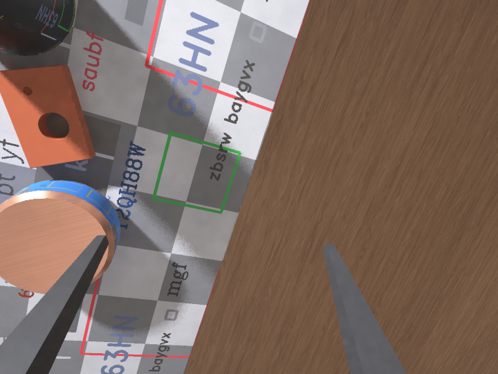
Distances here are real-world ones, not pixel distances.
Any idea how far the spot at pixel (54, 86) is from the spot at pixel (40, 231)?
10 centimetres
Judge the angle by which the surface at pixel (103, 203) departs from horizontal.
90°
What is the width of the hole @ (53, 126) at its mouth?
2 centimetres
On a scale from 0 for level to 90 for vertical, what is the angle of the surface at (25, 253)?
0°
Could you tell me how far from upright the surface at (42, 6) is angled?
0°
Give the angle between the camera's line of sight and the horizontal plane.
66°
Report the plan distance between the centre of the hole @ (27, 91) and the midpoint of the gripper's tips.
12 centimetres
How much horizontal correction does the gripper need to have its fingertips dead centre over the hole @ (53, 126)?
10 centimetres
